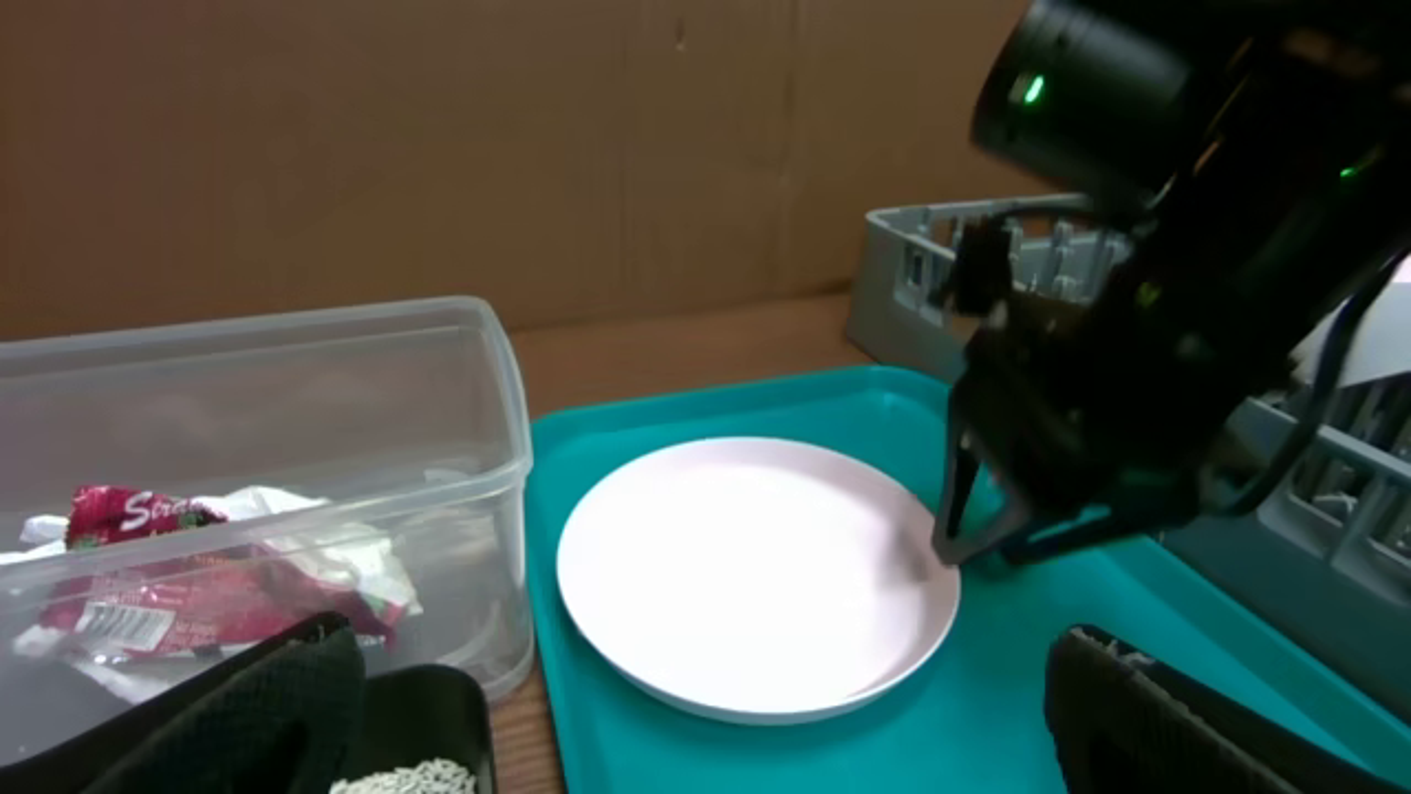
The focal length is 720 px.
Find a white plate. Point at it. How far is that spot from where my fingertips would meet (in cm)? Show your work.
Where the fingertips would meet: pixel (700, 652), depth ≈ 9.5 cm
White plate: pixel (761, 594), depth ≈ 33.8 cm
Ahead = object depth - fingertip depth = 33.8 - 9.5 = 24.3 cm
Right of the fingertips ≈ 2.7 cm
Down from the fingertips ≈ 5.8 cm
Total distance = √(ahead² + right² + down²) = √(24.3² + 2.7² + 5.8²) = 25.1 cm
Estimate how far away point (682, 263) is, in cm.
63.1
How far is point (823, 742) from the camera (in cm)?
27.6
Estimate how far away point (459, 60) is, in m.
0.502
